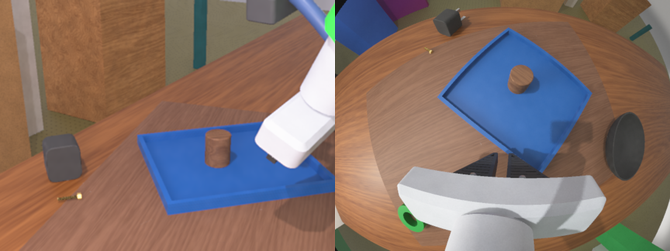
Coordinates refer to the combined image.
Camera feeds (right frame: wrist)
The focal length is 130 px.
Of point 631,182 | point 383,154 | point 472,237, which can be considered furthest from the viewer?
point 631,182

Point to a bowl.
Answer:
[625,146]

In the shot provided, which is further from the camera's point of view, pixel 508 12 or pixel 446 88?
pixel 508 12

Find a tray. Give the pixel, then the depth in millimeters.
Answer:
(524,113), 189 millimeters

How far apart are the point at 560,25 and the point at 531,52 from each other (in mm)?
121

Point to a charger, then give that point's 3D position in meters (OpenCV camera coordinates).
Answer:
(448, 22), at (-0.092, -0.172, 0.160)

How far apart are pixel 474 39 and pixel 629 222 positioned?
248.6cm

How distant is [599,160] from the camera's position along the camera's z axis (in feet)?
0.634

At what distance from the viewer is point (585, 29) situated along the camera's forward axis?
217mm

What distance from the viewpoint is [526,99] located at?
0.190 meters

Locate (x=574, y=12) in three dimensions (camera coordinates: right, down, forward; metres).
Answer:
(0.815, -1.384, 0.996)

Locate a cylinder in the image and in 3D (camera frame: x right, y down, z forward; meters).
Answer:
[520,79], at (0.021, -0.057, 0.154)

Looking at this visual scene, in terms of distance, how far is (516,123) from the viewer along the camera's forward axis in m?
0.187

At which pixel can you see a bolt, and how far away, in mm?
(428, 50), 187 mm

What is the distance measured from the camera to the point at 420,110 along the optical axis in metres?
0.184

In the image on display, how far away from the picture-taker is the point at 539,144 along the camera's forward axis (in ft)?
0.612

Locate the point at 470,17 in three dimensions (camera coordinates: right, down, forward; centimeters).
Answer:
(-6.9, -22.2, 20.2)

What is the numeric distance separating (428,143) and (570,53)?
0.978ft

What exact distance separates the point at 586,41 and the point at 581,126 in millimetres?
207

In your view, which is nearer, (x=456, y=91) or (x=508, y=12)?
(x=456, y=91)

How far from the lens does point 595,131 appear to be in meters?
0.197

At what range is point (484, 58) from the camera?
0.192m
